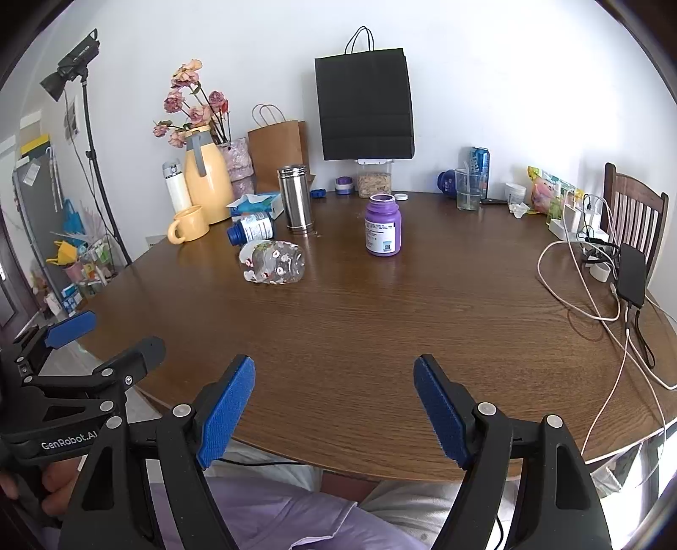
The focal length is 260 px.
To grasp the cup, what opening width is needed?
A. 6 inches
B. 3 inches
C. 1 inch
B. 3 inches

how long is the cup actually, not in the image
A. 4 inches
B. 6 inches
A. 4 inches

